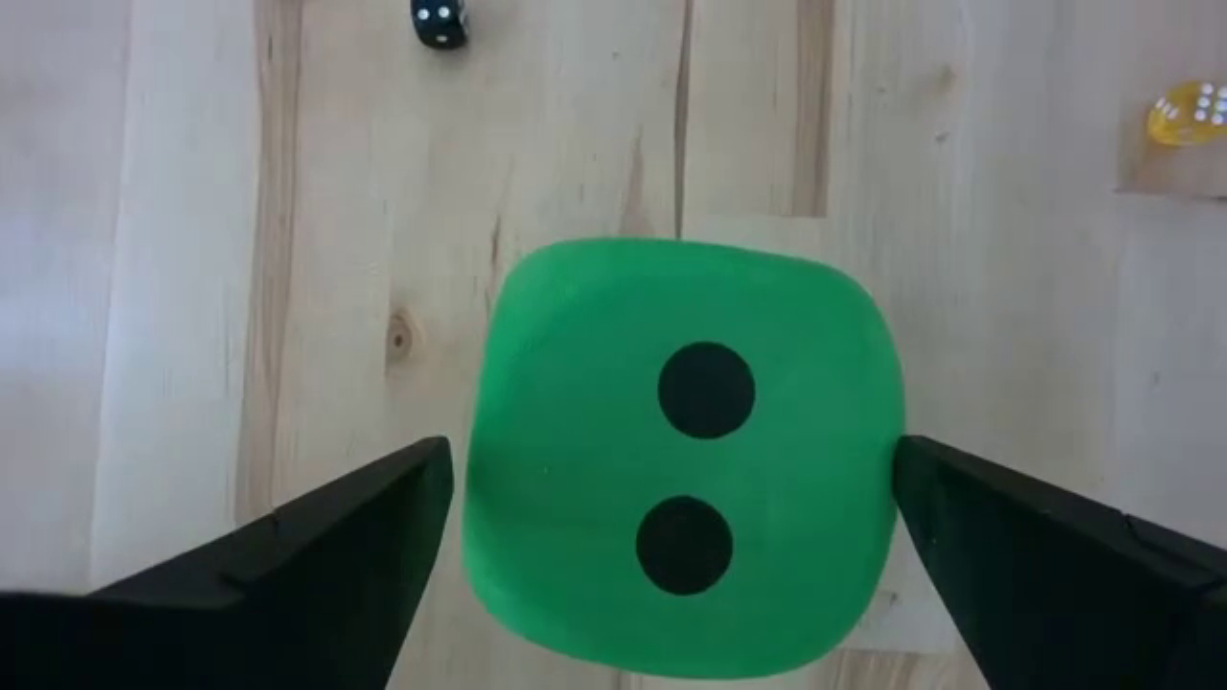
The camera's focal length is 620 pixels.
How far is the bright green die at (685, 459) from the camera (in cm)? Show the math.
True size ≈ 7.3 cm
Opposite edges: (473, 433), (889, 485)
Apparent size = sqrt((889 - 473)^2 + (485 - 433)^2) = 419 px
Depth = focal length * true size / apparent size = 620 * 7.3 / 419 = 10.8 cm
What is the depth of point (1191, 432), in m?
0.182
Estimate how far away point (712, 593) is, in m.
0.107
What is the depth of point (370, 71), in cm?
19.1
